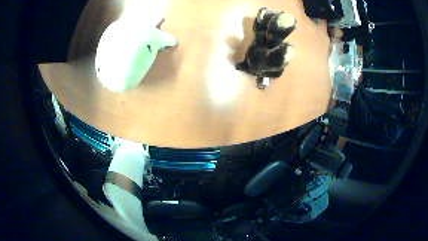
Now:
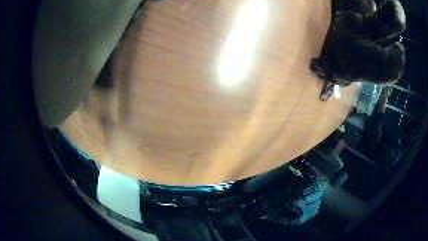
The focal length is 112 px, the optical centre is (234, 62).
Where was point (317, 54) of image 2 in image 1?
[242, 59]
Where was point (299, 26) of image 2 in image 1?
[222, 49]
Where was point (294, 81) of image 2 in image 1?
[226, 75]
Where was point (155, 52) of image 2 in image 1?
[163, 67]
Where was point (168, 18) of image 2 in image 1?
[167, 56]
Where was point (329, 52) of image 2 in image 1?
[246, 58]
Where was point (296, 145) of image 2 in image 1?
[252, 123]
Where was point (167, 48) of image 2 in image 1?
[167, 65]
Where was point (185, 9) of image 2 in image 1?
[172, 52]
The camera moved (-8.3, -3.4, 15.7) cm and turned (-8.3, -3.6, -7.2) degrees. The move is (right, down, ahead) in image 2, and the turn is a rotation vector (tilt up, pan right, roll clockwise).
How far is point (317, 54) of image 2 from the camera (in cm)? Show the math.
In image 1: (242, 59)
Lens distortion: too large to triangulate
Depth ≈ 14.5 cm
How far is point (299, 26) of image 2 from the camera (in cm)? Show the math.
In image 1: (222, 49)
Lens distortion: too large to triangulate
Depth ≈ 11.9 cm
